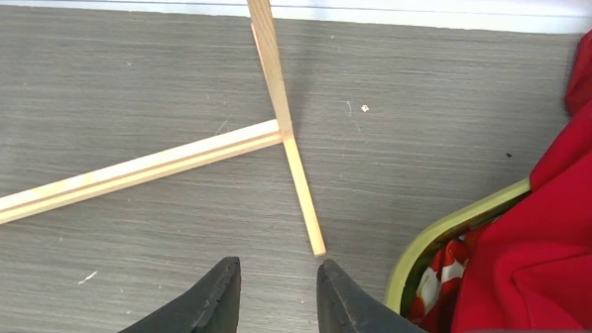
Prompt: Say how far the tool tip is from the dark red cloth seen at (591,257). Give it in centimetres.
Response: 19.7

